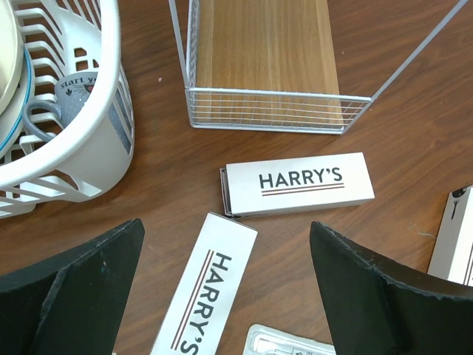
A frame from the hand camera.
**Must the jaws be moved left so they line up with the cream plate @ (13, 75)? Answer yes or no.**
yes

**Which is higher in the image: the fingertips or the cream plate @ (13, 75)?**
the cream plate @ (13, 75)

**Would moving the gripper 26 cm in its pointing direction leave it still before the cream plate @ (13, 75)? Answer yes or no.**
no

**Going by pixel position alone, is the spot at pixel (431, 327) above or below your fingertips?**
below

